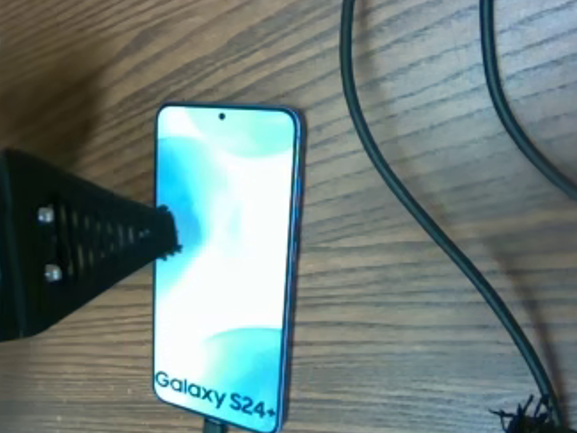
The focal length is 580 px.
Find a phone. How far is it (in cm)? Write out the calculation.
Position in the image: (229, 146)
Edges: (223, 420), (230, 104)
Size in the image = √((230 − 223)² + (420 − 104)²) = 316 px
Physical size ≈ 15.7 cm
Distance = focal length × physical size ÷ size in the image = 580 × 15.7 ÷ 316 = 28.8 cm
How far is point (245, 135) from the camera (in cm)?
26.0
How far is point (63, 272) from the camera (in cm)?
21.4
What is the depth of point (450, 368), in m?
0.245
